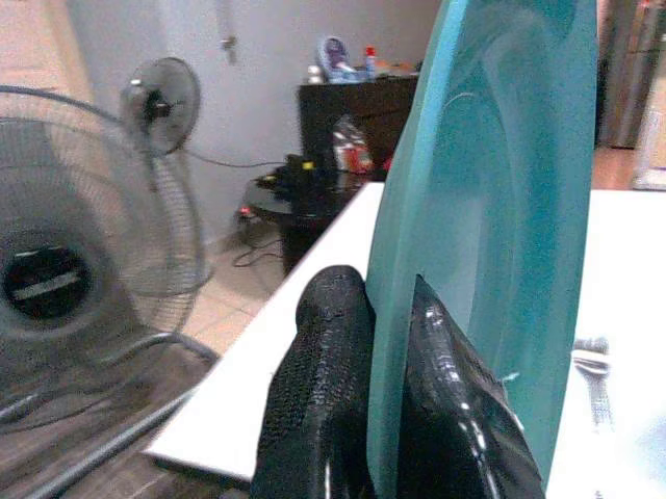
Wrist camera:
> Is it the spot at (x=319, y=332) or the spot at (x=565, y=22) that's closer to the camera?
spot at (x=319, y=332)
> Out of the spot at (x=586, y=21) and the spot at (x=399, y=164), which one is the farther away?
spot at (x=586, y=21)
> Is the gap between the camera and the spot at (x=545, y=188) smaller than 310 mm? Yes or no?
yes
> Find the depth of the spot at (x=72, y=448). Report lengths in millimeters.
818
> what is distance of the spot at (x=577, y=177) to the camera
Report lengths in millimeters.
183
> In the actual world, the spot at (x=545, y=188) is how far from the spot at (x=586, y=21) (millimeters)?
66
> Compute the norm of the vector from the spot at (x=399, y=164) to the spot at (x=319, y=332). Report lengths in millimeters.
30
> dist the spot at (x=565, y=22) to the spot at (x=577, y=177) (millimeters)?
66
